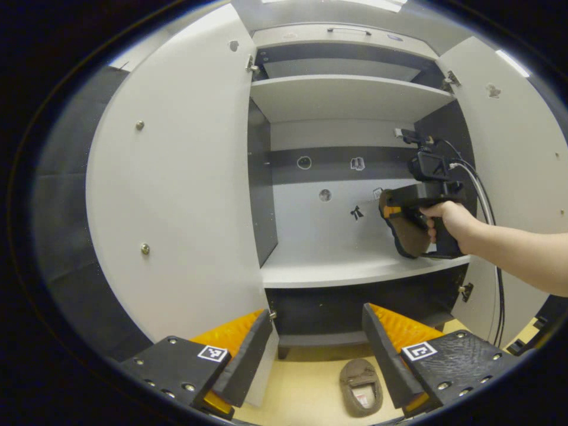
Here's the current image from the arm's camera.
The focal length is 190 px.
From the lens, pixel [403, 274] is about 26.9 cm away.
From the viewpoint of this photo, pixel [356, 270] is 31.6 cm away.
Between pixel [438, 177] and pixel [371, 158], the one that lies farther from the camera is pixel [371, 158].
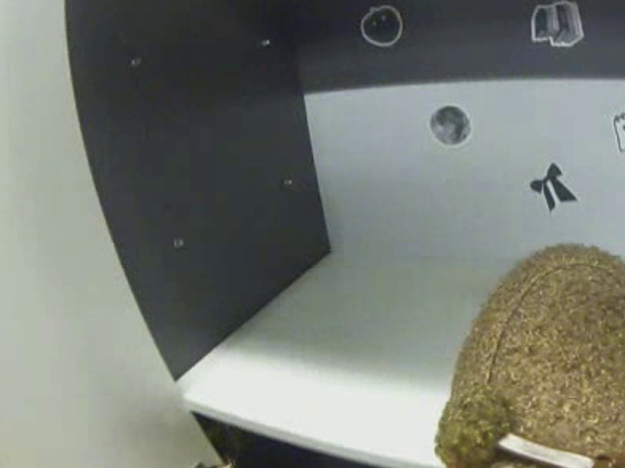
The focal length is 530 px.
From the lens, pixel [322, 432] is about 30.4 cm away.
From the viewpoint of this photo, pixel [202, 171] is 42.1 cm away.
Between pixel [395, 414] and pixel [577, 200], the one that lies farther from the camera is pixel [577, 200].
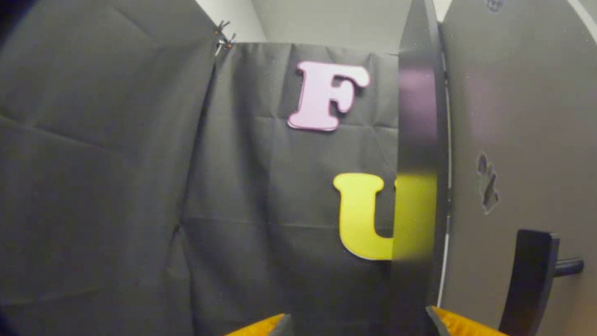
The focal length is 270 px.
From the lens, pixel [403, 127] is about 55.2 cm away.
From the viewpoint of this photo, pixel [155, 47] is 72.1 cm away.
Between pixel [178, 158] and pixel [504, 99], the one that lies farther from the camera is pixel [178, 158].
